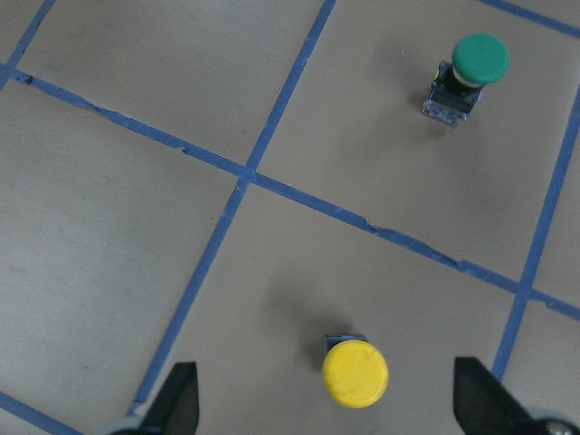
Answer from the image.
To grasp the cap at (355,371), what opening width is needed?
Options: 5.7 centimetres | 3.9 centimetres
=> 3.9 centimetres
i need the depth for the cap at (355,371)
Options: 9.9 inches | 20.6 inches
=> 9.9 inches
